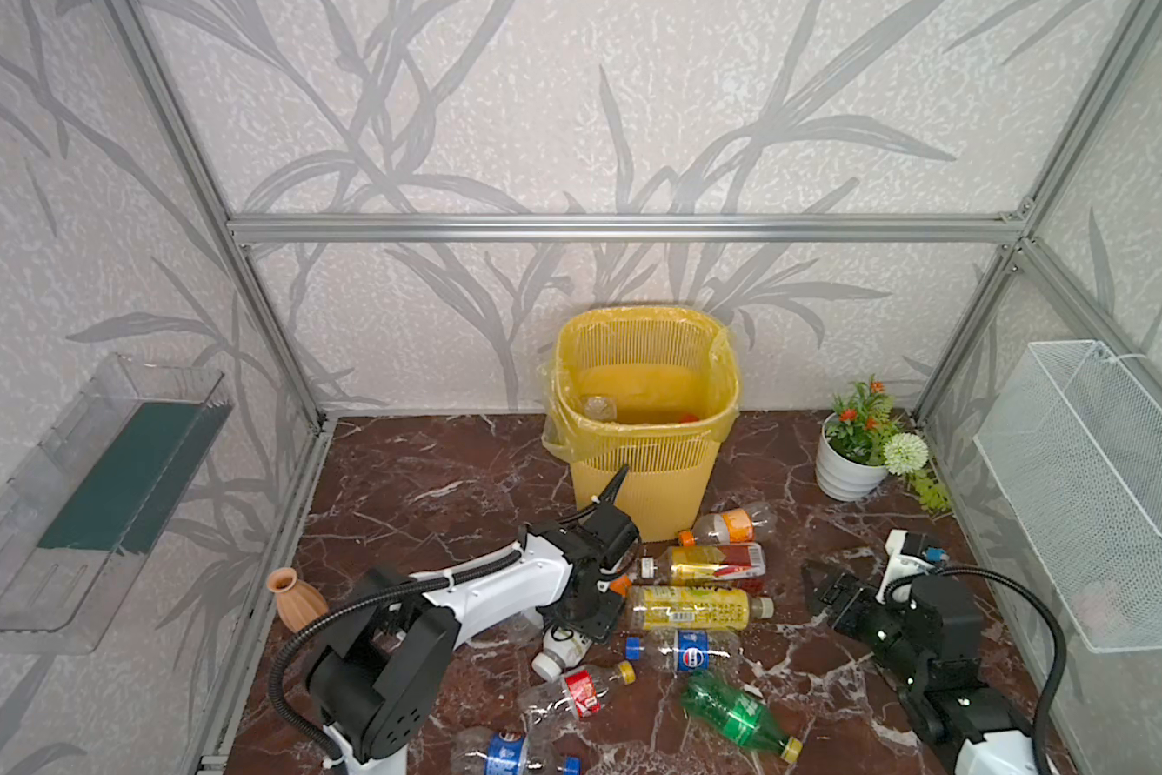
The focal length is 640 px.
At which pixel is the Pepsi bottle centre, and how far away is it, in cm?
(677, 650), 87.1 cm
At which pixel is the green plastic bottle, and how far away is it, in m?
(742, 716), 0.812 m
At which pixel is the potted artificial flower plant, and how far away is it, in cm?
(866, 438), 100.0 cm
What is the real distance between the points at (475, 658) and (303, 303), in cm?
65.5
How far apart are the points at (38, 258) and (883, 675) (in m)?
1.008
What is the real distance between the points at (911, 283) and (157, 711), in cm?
128.5
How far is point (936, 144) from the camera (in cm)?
88.8
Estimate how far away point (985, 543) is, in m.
1.096
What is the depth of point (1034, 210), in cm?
93.0
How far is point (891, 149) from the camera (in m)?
0.895
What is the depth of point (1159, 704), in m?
0.767
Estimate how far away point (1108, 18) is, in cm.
77.2
